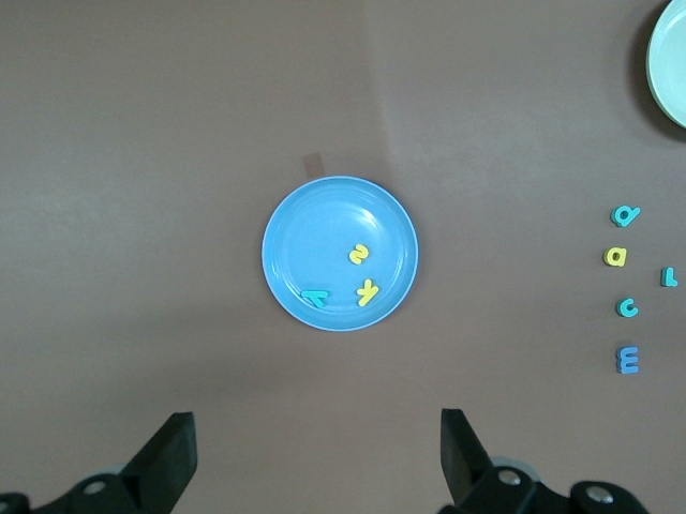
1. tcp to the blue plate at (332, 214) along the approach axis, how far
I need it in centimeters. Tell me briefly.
About 38 cm.
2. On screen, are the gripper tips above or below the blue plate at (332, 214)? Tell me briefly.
In the picture, the gripper tips are below the blue plate at (332, 214).
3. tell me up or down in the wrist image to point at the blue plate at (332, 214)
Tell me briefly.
Up from the camera's view.
